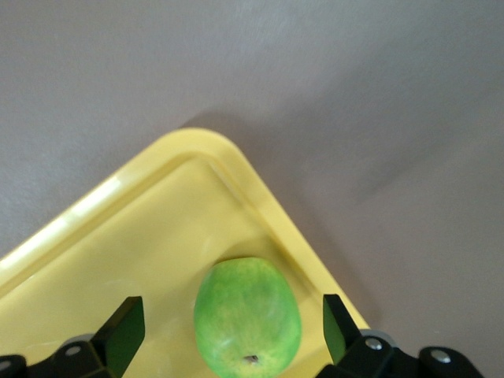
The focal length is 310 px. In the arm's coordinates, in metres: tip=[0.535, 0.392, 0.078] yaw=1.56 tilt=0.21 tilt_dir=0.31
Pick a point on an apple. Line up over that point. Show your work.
Apple: at (248, 315)
Where the gripper would land: (231, 233)
Gap right in the picture ~ 0.009 m
Gap up in the picture ~ -0.026 m
Picture right, in the arm's axes = (cos(yaw), sin(yaw)) = (cos(1.56), sin(1.56)) = (0.011, 1.000)
Picture up, in the arm's axes = (-sin(yaw), cos(yaw)) = (-1.000, 0.011)
Move = gap right * picture right + gap up * picture up = 0.009 * (0.011, 1.000) + (-0.026) * (-1.000, 0.011) = (0.026, 0.009) m
New position = tip + move = (0.535, 0.392) + (0.026, 0.009) = (0.561, 0.401) m
Distance to move = sqrt(0.026**2 + 0.009**2) = 0.028 m
Lined up before moving (within 0.02 m)? 0.028 >= 0.02, so no
